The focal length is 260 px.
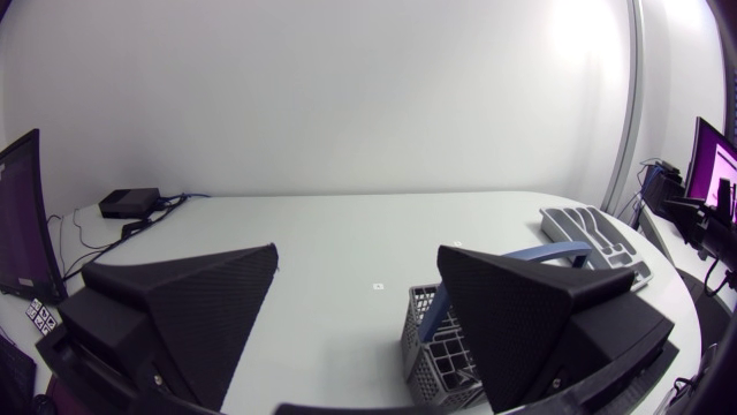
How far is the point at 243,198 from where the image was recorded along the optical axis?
2.458 feet

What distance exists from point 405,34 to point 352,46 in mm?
150

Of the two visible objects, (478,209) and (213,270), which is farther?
(478,209)

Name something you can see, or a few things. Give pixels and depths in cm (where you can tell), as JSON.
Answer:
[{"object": "small black box", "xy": [128, 204]}, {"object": "basket", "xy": [428, 336], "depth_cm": 22.1}]

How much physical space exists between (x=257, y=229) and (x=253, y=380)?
390 mm

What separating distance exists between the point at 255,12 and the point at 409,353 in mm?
800

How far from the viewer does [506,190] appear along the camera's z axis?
858mm

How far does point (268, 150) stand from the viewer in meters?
0.72

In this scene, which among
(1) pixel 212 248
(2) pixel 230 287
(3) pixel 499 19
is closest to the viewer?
(2) pixel 230 287

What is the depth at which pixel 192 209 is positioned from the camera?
0.68 m

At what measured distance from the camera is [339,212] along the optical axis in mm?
696

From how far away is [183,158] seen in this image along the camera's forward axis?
69.9 centimetres

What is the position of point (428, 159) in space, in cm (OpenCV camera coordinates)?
(22.0, -8.7, 78.2)

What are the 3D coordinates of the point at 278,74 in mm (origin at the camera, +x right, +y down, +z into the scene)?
(-213, -304, 631)

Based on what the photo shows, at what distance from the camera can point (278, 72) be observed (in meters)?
0.63

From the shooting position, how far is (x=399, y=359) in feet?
1.04

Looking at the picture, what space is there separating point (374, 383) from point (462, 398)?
12.5 cm

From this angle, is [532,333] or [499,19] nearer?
[532,333]
